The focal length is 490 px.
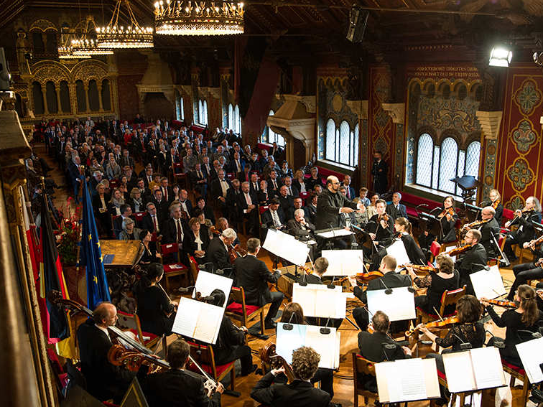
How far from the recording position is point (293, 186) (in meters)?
10.1

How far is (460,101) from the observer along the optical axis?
30.9 ft

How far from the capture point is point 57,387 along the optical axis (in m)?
4.13

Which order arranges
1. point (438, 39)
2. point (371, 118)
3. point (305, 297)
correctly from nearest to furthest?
point (305, 297)
point (438, 39)
point (371, 118)

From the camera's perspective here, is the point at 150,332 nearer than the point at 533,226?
Yes

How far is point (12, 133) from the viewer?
5.53 ft

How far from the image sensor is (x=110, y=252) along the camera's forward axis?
21.8ft

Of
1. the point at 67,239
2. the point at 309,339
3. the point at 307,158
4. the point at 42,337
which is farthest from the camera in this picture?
the point at 307,158

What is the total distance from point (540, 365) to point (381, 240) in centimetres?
378

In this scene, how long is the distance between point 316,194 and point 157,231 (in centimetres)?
297

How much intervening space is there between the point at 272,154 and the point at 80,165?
6.00 m

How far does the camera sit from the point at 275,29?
13098mm

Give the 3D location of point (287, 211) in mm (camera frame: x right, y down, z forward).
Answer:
(303, 148, 9200)

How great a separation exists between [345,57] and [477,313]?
25.9 feet

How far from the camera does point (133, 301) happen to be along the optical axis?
646 centimetres

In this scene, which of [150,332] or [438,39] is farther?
[438,39]

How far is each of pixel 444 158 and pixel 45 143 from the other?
17.1 meters

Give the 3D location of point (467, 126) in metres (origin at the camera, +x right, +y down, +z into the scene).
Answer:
(3.74, -1.47, 9.34)

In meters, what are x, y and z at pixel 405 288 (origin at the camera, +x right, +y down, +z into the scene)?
(1.36, 0.86, 4.97)

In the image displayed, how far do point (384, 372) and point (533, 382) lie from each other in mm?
1223

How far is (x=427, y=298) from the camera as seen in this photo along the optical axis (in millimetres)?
5642

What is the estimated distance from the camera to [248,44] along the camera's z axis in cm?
1246

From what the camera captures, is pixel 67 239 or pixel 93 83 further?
pixel 93 83
